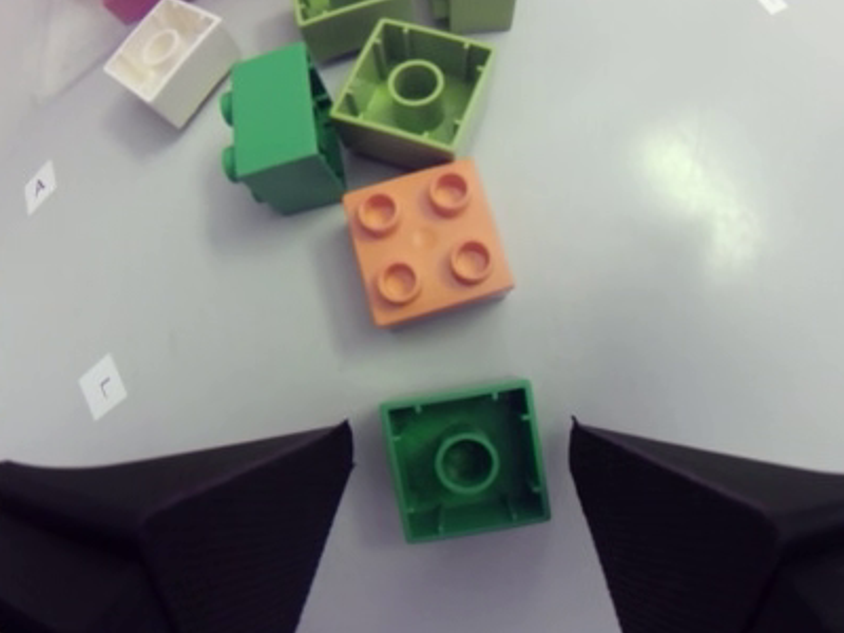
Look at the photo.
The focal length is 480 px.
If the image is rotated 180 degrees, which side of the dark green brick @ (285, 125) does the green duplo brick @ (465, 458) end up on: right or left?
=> left
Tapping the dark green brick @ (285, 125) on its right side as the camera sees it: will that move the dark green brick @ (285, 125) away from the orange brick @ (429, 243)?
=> yes
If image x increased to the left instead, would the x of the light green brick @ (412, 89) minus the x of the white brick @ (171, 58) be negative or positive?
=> negative
